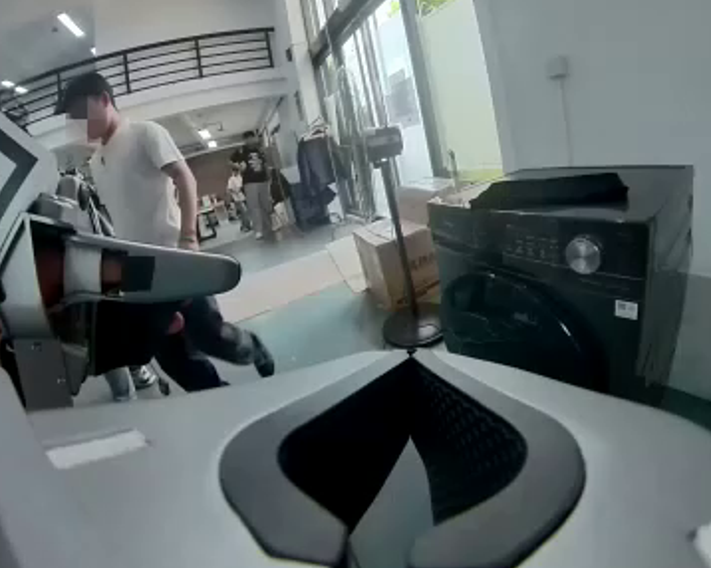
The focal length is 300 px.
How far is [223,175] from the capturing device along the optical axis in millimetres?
5032

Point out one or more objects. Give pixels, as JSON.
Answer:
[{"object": "round door", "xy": [527, 308]}]

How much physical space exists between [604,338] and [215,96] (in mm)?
5128

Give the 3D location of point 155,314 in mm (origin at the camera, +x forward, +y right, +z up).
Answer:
(176, -121, -23)

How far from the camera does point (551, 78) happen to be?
84.2 cm

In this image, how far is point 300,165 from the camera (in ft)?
12.118

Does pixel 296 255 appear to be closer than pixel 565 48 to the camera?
No

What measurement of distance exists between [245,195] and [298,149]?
1285mm

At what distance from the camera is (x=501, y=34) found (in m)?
0.926

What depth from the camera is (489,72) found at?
3.583ft

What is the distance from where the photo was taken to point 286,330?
2001 millimetres

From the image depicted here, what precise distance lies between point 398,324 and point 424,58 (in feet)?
6.343

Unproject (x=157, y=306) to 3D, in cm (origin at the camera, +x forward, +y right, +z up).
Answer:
(17.2, -11.7, -1.8)

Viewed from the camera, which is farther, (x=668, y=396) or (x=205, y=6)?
(x=205, y=6)

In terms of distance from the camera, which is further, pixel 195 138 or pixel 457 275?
pixel 195 138

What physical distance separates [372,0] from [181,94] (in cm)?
319.2

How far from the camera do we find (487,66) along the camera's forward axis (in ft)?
3.546

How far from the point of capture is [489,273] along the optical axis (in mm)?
659
